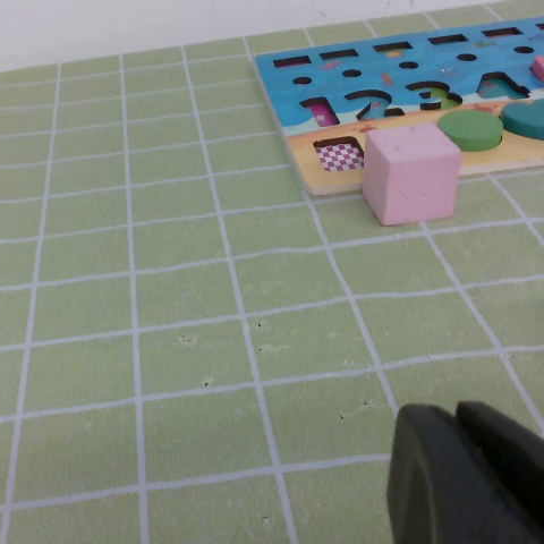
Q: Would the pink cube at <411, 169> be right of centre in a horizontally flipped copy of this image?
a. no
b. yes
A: a
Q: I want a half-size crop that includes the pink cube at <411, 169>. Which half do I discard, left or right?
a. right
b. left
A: b
